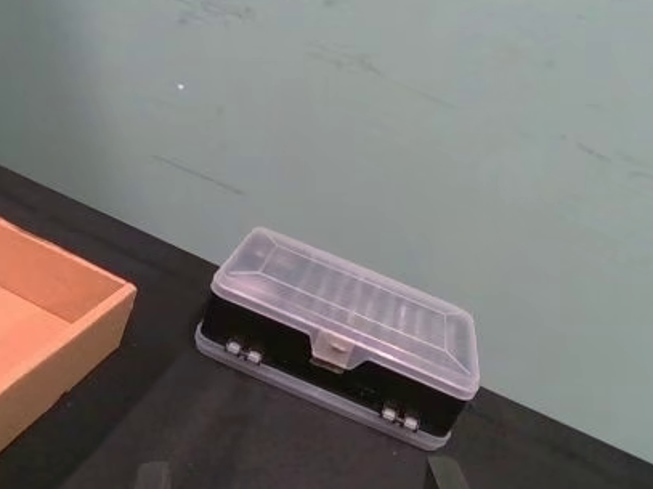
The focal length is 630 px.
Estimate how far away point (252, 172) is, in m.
0.709
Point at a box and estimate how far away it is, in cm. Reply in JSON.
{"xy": [350, 339], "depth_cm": 34.3}
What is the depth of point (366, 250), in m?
0.696
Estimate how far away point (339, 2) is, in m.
0.616
